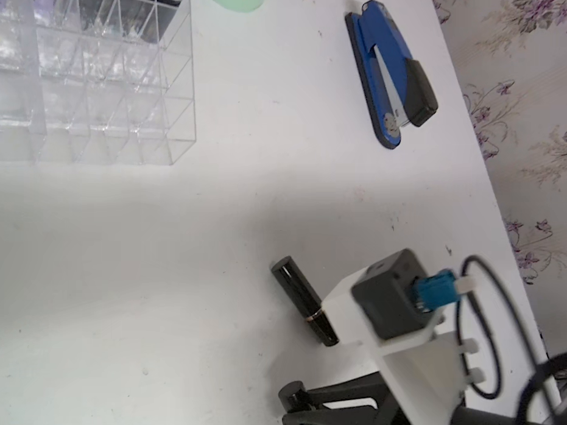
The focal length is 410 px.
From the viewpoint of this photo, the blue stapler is 0.446 m away.
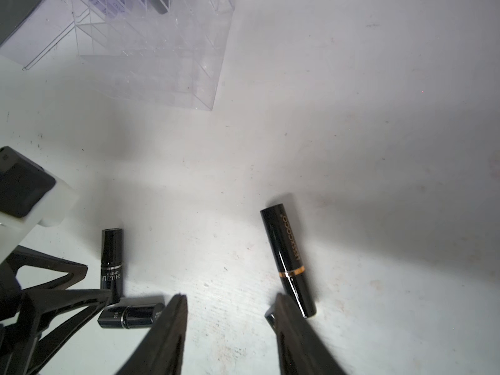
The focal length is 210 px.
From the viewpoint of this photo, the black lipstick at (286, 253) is 0.159 m away.
